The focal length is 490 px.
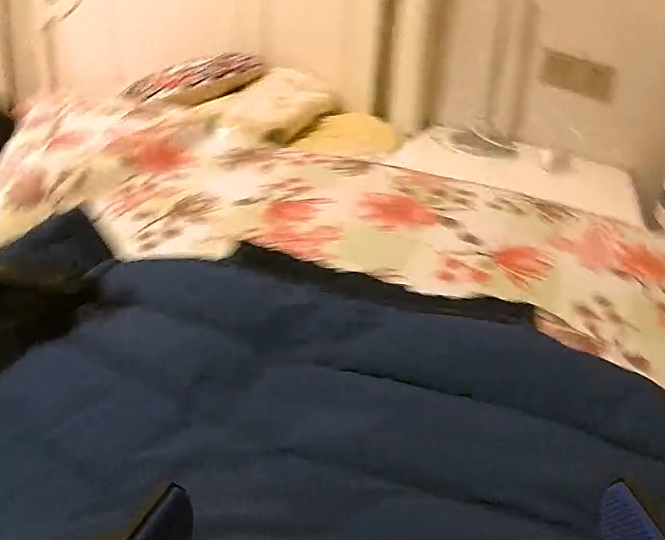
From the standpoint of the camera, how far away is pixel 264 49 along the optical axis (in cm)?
126.4

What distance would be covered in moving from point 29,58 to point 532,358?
234.1 centimetres

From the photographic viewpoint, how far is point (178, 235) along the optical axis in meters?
0.41

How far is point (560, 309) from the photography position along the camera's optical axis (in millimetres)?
319

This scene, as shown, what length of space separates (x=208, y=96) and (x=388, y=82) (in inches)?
17.62

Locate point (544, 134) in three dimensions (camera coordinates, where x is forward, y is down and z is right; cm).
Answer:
(109.0, -34.6, 50.0)

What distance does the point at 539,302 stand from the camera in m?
0.33

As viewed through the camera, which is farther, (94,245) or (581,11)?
(581,11)

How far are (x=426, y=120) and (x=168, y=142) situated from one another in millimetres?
799

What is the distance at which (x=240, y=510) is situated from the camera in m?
0.14

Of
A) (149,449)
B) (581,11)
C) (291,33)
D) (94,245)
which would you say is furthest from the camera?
(291,33)

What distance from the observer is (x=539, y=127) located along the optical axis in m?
1.09

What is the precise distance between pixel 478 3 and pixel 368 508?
3.821 feet

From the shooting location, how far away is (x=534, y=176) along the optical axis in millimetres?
927

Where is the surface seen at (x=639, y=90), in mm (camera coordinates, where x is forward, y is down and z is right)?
(925, -450, 683)

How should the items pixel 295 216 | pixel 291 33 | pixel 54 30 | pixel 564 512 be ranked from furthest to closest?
pixel 54 30 → pixel 291 33 → pixel 295 216 → pixel 564 512

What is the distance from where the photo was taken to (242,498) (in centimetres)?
14.1

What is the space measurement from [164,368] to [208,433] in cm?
4.1

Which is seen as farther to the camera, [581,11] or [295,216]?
[581,11]

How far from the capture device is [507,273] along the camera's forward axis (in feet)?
1.17

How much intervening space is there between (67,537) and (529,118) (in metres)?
1.20

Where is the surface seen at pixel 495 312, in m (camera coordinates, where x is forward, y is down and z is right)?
(0.275, 0.023, 0.095)

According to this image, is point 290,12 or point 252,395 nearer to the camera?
point 252,395
